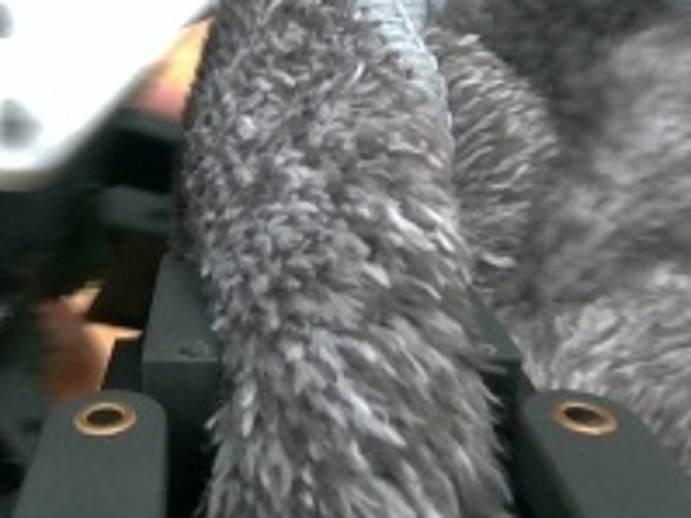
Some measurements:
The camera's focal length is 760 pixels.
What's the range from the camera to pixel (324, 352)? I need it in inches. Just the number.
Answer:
2.8
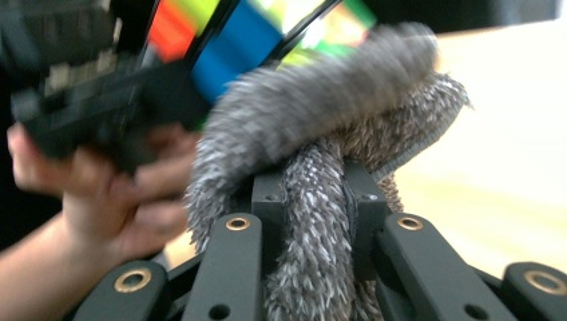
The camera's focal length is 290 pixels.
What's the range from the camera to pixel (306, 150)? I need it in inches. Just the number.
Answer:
3.4
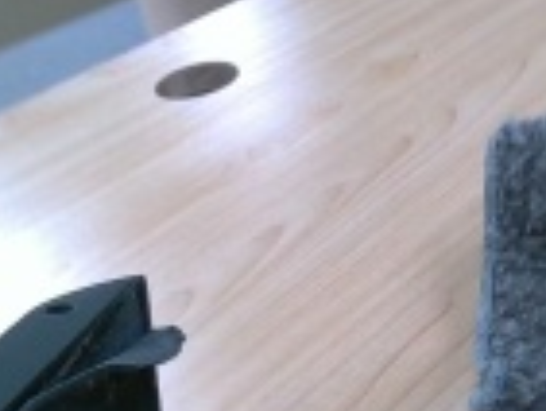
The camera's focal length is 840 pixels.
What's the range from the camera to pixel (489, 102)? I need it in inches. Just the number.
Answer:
16.4
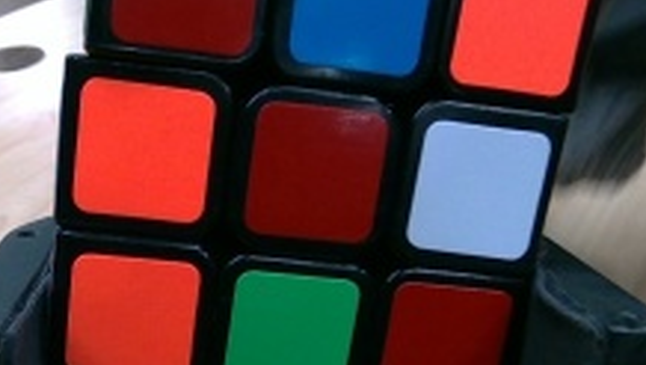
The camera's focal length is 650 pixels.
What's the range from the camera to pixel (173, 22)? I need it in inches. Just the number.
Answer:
3.0
